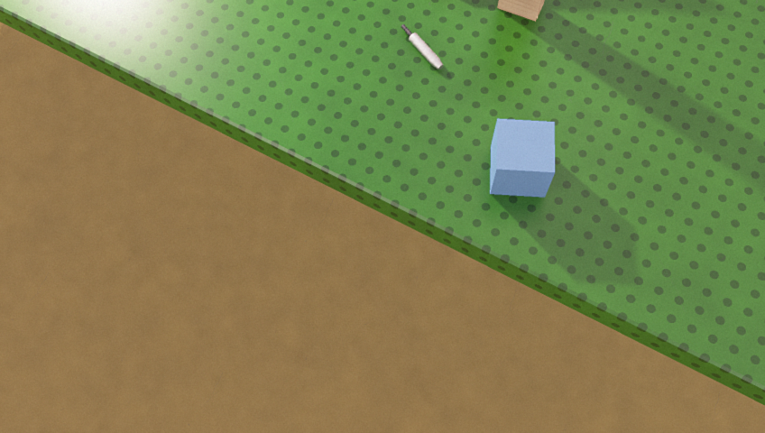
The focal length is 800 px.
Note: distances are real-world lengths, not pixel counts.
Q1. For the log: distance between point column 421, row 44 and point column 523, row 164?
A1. About 0.148 metres

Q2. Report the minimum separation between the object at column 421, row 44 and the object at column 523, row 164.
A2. About 0.079 metres

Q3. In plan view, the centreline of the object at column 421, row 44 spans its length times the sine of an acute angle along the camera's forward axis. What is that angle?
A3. About 53°

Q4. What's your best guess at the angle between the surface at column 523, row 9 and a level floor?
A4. About 90°

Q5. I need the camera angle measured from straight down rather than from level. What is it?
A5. About 24°

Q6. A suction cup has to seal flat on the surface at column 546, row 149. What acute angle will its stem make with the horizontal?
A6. About 90°

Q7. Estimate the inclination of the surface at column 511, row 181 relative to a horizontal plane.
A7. About 90°

